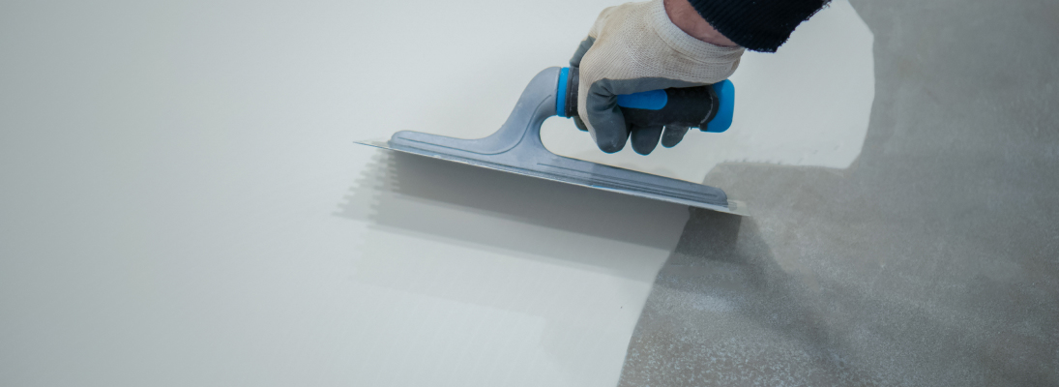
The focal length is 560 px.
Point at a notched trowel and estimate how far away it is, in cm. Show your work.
Position in the image: (580, 172)
Endpoints: (361, 143), (723, 131)
Size in the image = √((723 - 361)² + (143 - 131)²) = 362 px
Actual size ≈ 27.3 cm
Depth = focal length · actual size / size in the image = 560 · 27.3 / 362 = 42.2 cm
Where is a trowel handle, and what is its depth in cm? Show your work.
Position in the image: (661, 104)
Endpoints: (558, 96), (732, 110)
Size in the image = √((732 - 558)² + (110 - 96)²) = 175 px
Actual size ≈ 11.9 cm
Depth = focal length · actual size / size in the image = 560 · 11.9 / 175 = 38.1 cm
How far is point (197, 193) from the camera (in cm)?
45.6
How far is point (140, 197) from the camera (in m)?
0.45
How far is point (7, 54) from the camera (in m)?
0.47
